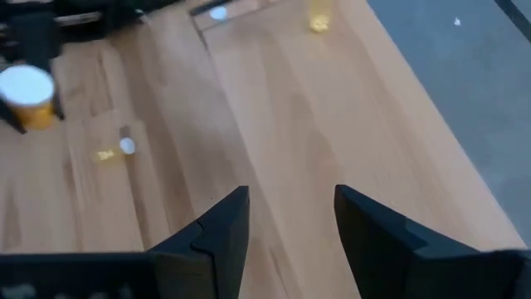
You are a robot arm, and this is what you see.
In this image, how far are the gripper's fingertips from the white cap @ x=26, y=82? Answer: Estimated at 214 mm.
